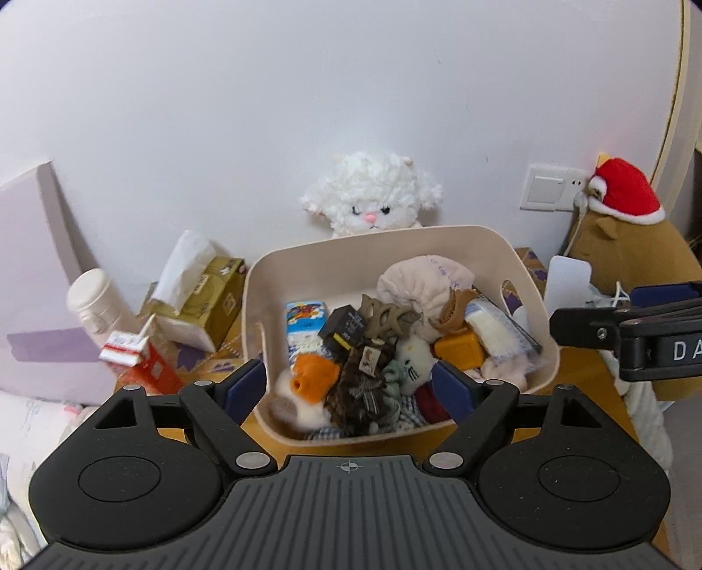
> Horizontally in the photo, is the path from the red hat to the white furry toy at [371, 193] to the right or to the left?
left
> If you use the red hat as a reference, is the beige plastic bin at [332, 272] on the left or the right in the photo?
left
> Is the white furry toy narrow enough to fit between fingers with a 5 cm opening? (Y/N)
N
